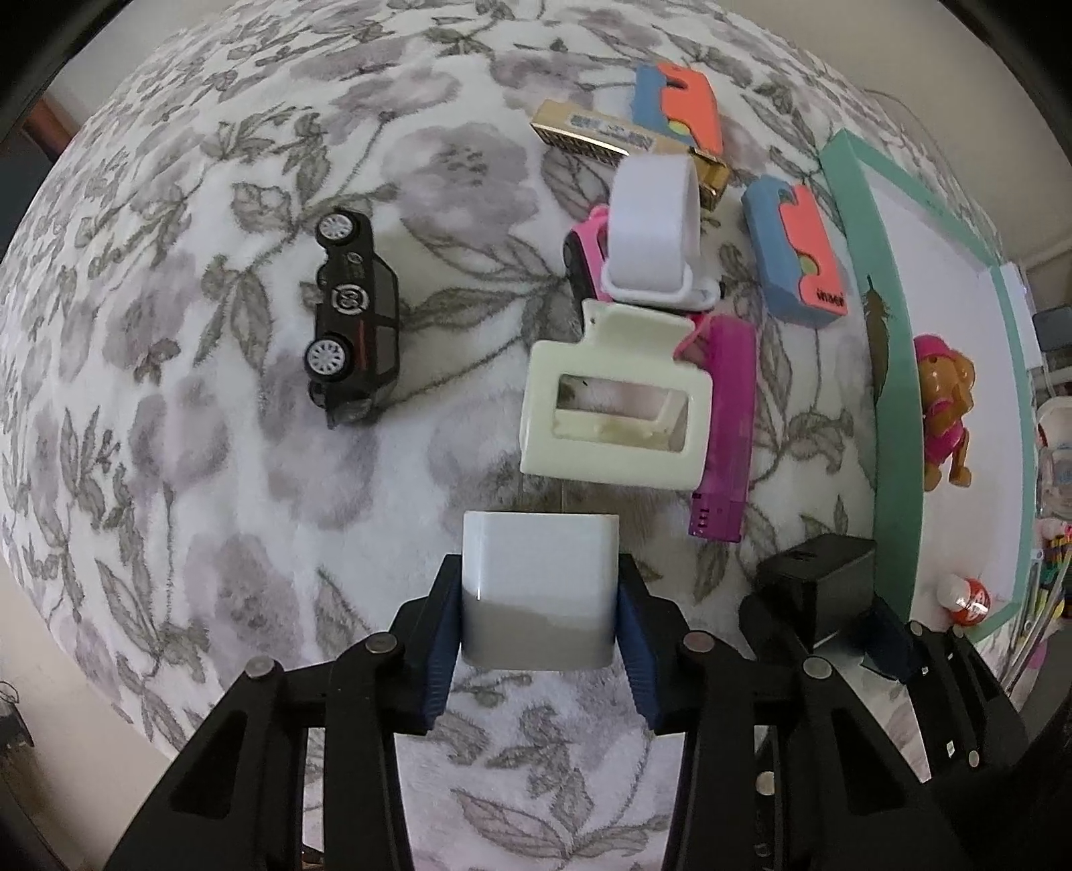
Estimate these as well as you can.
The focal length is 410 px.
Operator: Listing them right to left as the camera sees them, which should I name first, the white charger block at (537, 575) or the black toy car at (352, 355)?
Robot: The white charger block
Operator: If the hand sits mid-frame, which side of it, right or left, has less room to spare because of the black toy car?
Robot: Left
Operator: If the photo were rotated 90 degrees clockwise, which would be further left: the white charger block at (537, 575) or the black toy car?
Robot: The white charger block
